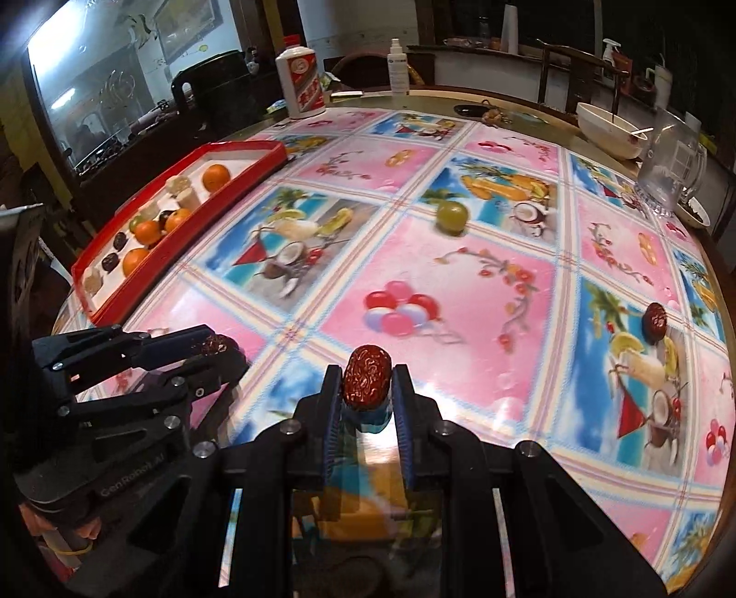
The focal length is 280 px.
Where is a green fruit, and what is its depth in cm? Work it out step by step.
Position in the image: (452, 216)
Edges: (435, 214), (467, 222)
Apparent size = √((467 - 435)² + (222 - 214)²) = 33 px
Physical size ≈ 2.4 cm
Distance = focal length × physical size / apparent size = 280 × 2.4 / 33 = 20.4 cm
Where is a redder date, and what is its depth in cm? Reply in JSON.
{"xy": [367, 378], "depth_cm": 11.1}
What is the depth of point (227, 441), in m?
0.130
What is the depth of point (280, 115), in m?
0.500
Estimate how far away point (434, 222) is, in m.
0.215
